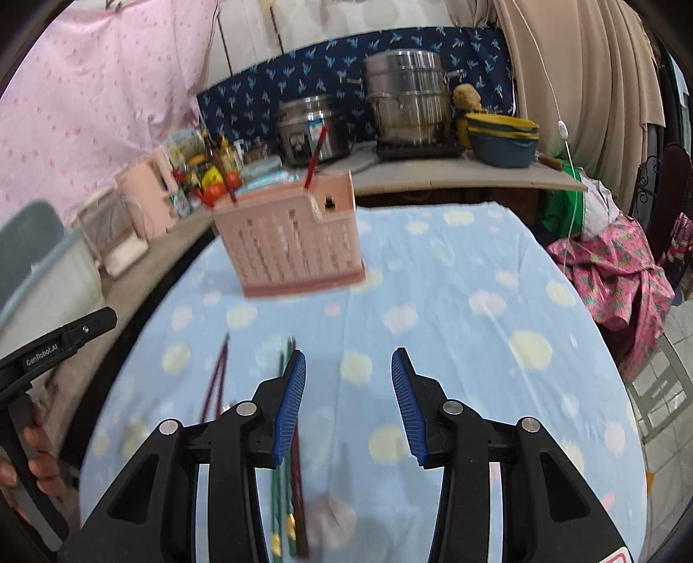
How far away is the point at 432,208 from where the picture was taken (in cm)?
51.9

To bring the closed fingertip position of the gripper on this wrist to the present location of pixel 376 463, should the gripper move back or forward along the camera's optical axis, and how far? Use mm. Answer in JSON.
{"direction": "forward", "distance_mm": 61}

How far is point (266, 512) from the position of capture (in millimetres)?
163

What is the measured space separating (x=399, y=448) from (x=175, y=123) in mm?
1397

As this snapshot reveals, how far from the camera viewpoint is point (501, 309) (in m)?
0.287

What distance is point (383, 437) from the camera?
20.7cm

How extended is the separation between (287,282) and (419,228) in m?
0.251

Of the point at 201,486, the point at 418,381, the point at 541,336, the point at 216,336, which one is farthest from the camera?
the point at 216,336

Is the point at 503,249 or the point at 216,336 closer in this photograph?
the point at 216,336

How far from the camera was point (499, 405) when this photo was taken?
20.2cm

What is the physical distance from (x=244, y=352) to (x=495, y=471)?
29.8 centimetres

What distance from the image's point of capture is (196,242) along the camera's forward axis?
59.6 centimetres

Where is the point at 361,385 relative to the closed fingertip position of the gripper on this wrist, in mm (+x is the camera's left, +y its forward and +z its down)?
(-12, 123, 55)

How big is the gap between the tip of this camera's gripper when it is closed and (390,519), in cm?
14.5

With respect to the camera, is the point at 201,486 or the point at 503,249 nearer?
the point at 201,486

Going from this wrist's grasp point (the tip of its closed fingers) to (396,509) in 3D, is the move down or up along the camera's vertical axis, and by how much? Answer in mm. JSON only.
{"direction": "down", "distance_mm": 134}

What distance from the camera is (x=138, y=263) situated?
523mm

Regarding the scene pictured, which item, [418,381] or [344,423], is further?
[344,423]

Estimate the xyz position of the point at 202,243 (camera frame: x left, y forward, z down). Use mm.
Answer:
(383, 628, -126)

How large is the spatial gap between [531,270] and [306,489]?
390 mm

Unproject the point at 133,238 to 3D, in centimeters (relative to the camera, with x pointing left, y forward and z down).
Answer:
(58.9, 55.3, -14.4)

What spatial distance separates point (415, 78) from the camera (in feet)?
1.874

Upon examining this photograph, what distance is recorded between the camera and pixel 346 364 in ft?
0.897

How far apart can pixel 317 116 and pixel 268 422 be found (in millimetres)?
940

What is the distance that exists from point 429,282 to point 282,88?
3.644 feet

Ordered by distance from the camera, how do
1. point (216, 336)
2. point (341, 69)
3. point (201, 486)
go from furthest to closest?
point (341, 69), point (216, 336), point (201, 486)

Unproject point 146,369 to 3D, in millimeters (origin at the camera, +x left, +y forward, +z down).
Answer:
(303, 306, 117)
